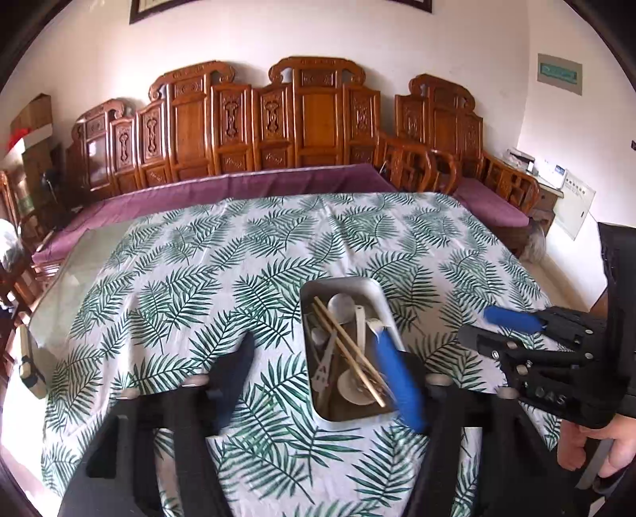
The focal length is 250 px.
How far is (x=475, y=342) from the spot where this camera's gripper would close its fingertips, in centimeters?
11.7

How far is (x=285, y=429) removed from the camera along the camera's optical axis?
0.817ft

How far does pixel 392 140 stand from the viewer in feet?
3.377

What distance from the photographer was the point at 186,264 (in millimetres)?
464

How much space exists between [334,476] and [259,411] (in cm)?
12.3

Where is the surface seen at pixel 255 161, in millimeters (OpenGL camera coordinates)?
(-333, 585, -1186)

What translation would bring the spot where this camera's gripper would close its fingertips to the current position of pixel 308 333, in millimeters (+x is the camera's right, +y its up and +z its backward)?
(-12, -52, -201)

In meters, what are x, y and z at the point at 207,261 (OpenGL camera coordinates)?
(-0.228, 0.019, -0.472)

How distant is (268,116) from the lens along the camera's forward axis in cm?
108.8

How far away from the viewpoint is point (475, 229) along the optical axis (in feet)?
2.031

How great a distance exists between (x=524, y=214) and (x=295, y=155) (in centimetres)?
132.6

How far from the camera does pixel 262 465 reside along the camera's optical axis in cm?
21.1

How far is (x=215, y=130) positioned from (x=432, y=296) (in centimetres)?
127.4

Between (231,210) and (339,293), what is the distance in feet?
1.380

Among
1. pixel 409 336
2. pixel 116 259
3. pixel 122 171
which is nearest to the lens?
pixel 409 336

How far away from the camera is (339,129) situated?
3.820 feet

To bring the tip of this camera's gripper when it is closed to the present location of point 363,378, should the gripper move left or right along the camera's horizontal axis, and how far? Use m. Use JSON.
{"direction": "right", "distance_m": 0.056}

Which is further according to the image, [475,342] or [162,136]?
[162,136]

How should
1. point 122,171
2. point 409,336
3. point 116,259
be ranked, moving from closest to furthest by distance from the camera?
point 409,336 → point 116,259 → point 122,171

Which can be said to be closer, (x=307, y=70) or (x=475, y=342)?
(x=475, y=342)

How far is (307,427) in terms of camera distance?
25.2 cm

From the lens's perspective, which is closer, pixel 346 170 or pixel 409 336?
pixel 409 336

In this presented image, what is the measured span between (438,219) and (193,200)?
96.3 cm

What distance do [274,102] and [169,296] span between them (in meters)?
1.145

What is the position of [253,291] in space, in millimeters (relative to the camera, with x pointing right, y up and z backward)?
(-111, -36, -415)

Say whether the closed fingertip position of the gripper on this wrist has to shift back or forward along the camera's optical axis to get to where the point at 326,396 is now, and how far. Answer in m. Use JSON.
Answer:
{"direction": "forward", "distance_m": 0.128}

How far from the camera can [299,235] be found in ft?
1.797
